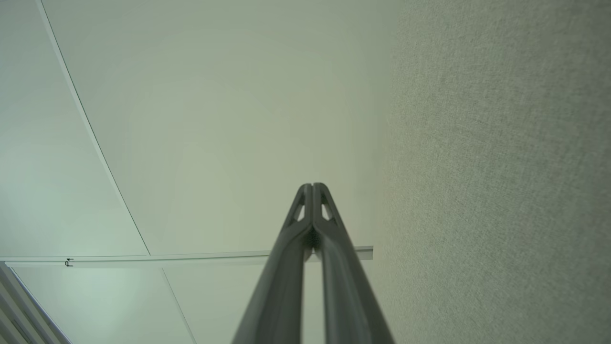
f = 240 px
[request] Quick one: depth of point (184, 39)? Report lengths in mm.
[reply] Roughly 553 mm from the viewpoint.
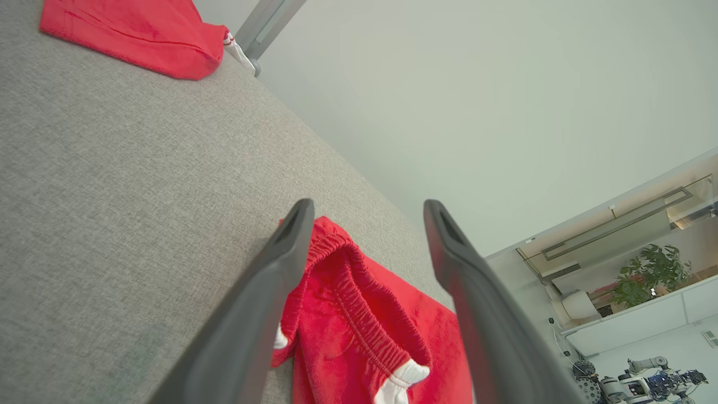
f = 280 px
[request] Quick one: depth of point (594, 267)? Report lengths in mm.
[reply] Roughly 3355 mm from the viewpoint.
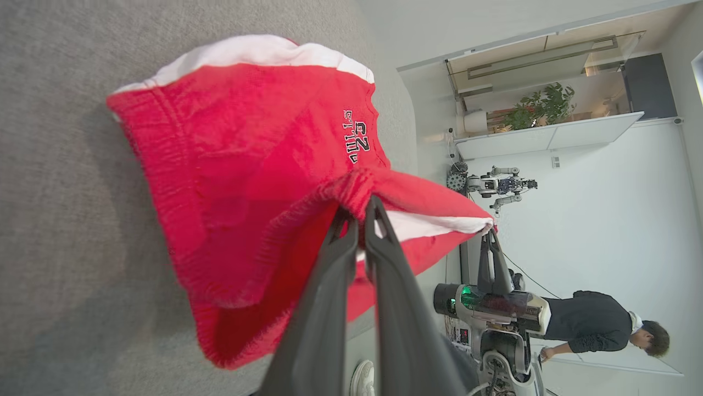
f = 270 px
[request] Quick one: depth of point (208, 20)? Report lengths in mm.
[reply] Roughly 153 mm from the viewpoint.
